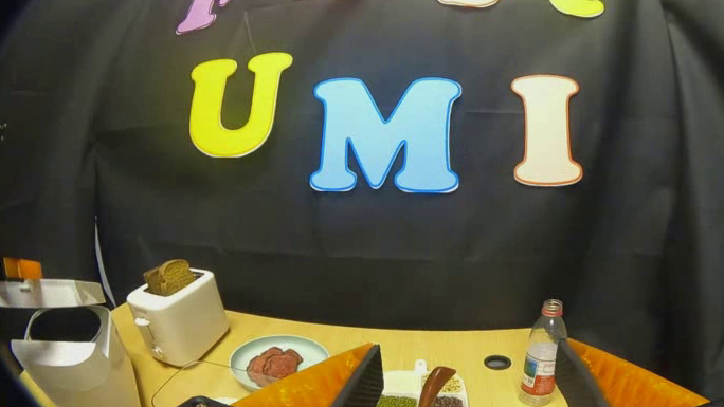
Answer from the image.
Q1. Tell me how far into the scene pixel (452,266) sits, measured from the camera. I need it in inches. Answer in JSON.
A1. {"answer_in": 30.6}

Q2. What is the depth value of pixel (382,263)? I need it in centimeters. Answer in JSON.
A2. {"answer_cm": 81.1}

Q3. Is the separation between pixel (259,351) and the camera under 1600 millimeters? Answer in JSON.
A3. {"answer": true}

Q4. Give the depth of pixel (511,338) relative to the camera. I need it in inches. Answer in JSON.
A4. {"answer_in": 25.6}

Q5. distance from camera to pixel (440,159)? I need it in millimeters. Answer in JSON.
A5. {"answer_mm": 767}

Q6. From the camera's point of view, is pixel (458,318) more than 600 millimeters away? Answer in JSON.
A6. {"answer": true}

